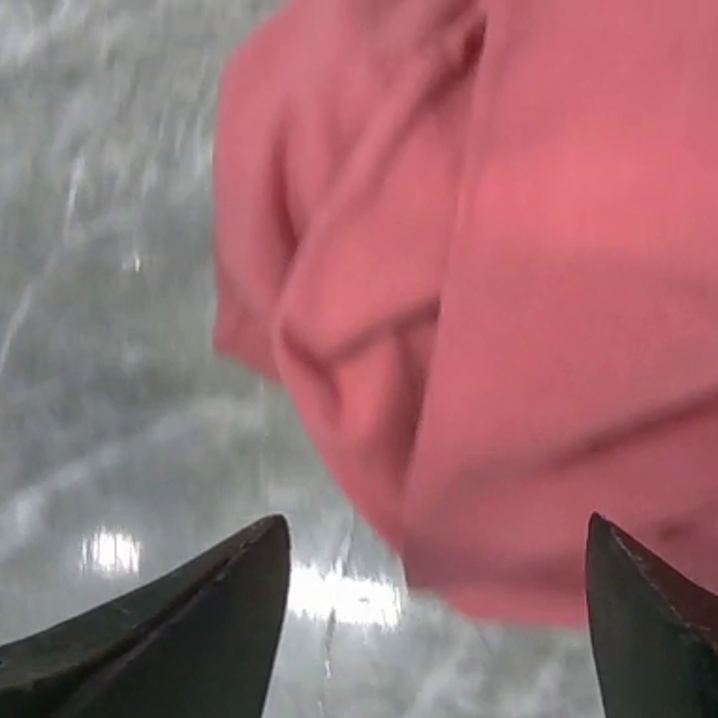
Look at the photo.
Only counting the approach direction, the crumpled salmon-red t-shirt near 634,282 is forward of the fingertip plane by 5.4 centimetres.
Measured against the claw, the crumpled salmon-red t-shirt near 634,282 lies right.
